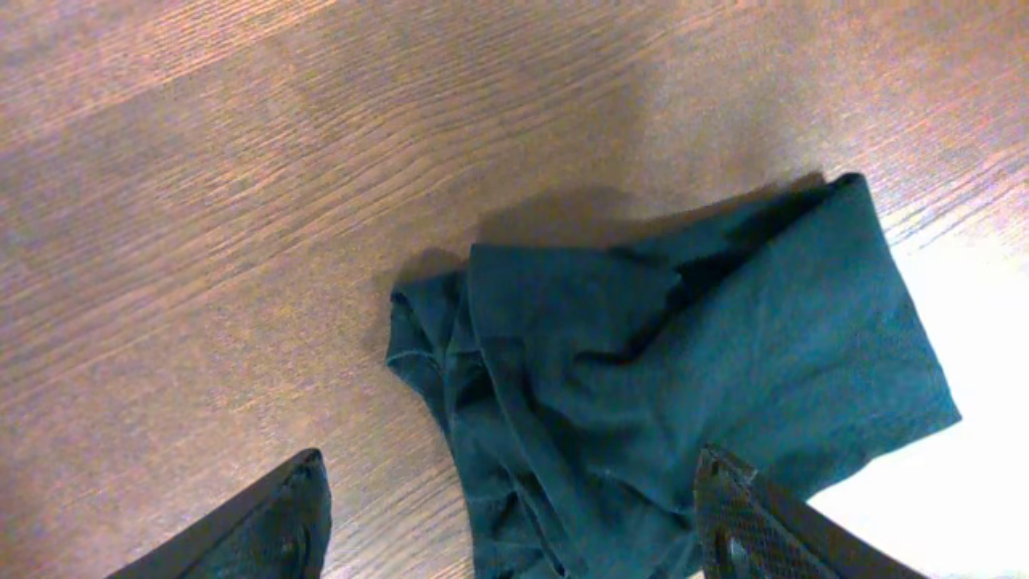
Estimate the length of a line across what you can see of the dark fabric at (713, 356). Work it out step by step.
True size ≈ 26.4 cm
Opposite edges: (455, 460), (901, 281)
Size in the image = sqrt((901 - 455)^2 + (460 - 281)^2) = 481 px
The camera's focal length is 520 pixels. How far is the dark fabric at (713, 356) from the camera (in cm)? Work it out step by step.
Distance from the camera = focal length * true size / size in the image = 520 * 26.4 / 481 = 28.5 cm
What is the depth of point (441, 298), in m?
0.260
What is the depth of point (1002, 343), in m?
0.327
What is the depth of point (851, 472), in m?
0.285
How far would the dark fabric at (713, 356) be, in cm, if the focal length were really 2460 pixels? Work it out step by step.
Distance from the camera = focal length * true size / size in the image = 2460 * 26.4 / 481 = 135.0 cm
